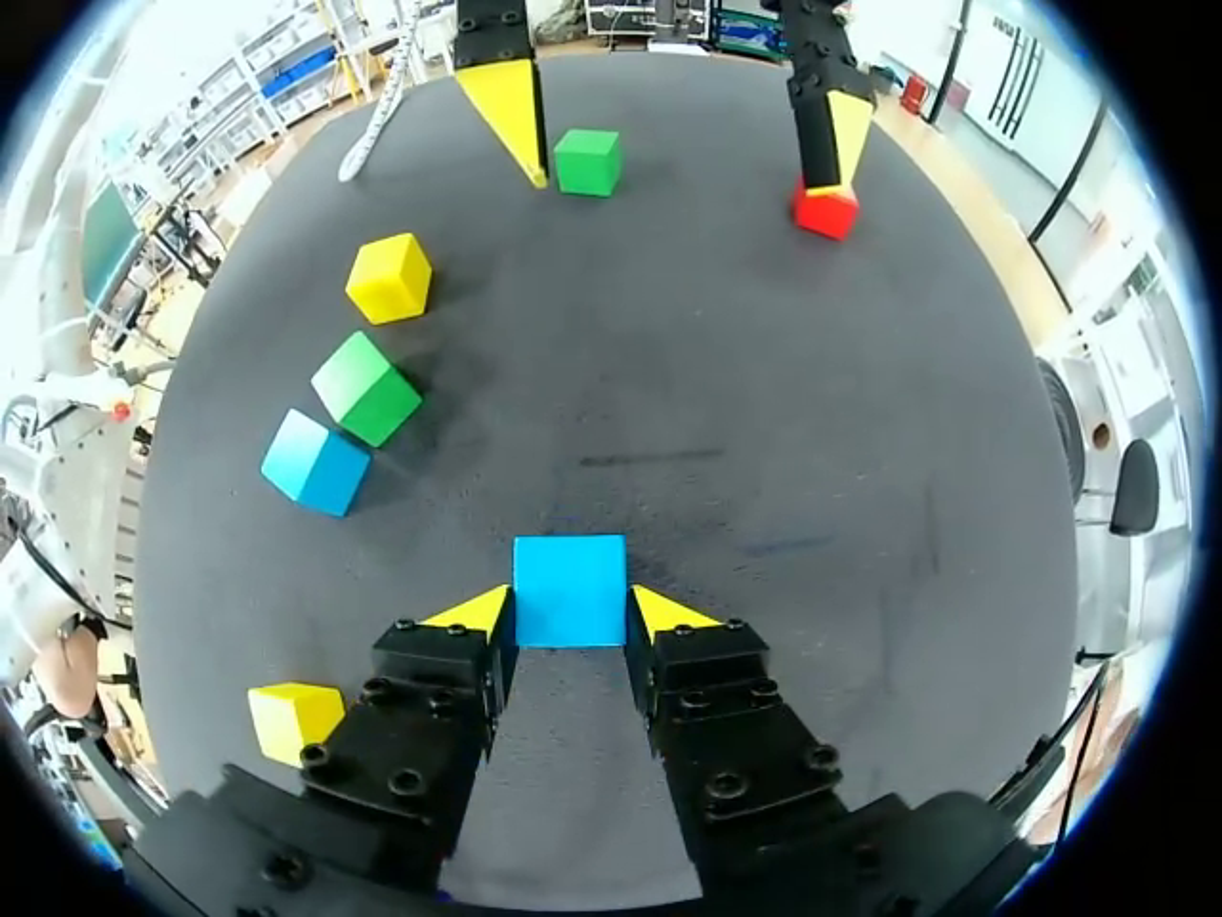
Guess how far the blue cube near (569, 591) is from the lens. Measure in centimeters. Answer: 10.1
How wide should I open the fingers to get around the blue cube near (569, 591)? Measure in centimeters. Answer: 2.9
